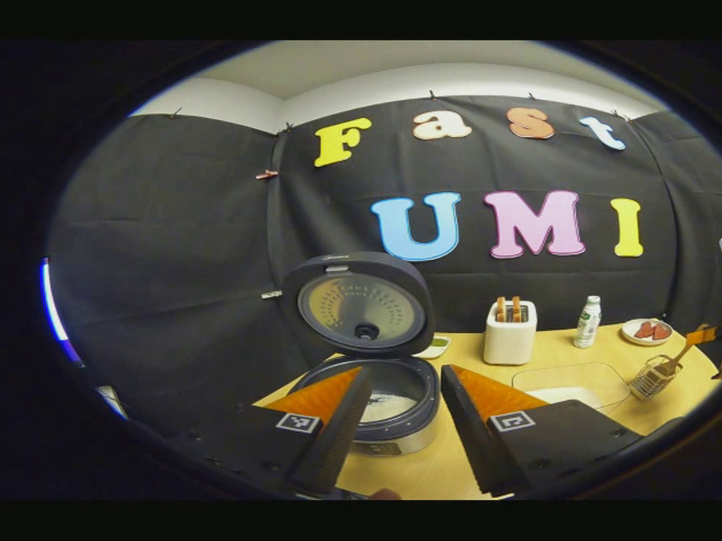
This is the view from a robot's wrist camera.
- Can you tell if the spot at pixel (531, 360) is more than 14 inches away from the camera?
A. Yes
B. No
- A
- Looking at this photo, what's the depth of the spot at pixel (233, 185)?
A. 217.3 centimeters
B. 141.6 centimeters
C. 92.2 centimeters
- C
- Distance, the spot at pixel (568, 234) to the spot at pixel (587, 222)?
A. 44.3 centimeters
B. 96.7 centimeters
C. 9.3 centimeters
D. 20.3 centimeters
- C
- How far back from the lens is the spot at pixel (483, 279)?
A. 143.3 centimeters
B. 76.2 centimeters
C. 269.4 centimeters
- B
